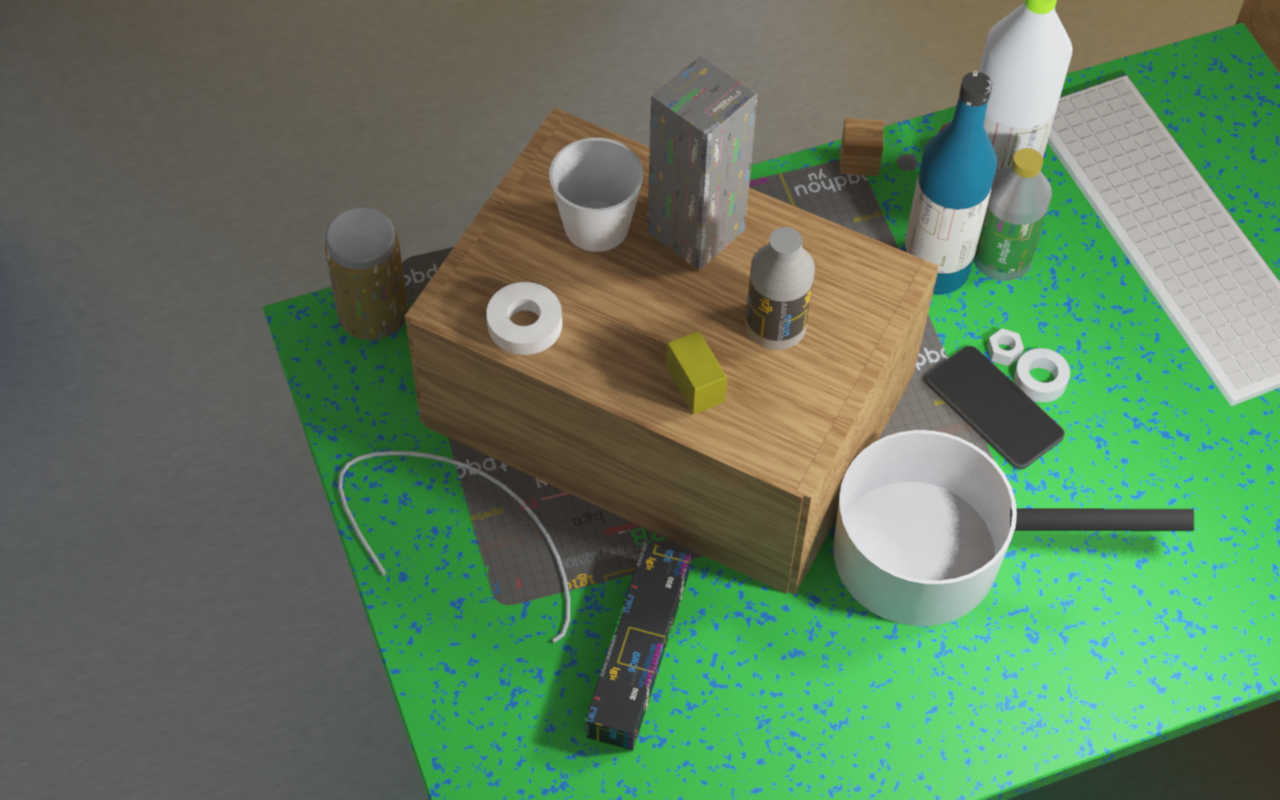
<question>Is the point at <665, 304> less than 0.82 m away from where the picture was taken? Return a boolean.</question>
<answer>False</answer>
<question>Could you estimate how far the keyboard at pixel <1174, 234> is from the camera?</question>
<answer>2.25 m.</answer>
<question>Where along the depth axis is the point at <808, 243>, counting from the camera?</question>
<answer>2.02 m.</answer>
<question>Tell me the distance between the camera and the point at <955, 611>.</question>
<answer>1.99 m.</answer>
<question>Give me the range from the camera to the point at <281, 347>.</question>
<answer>2.17 m.</answer>
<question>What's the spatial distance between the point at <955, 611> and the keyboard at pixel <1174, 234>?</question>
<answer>0.54 m.</answer>
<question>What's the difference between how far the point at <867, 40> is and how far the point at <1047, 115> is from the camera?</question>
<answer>1.20 m.</answer>
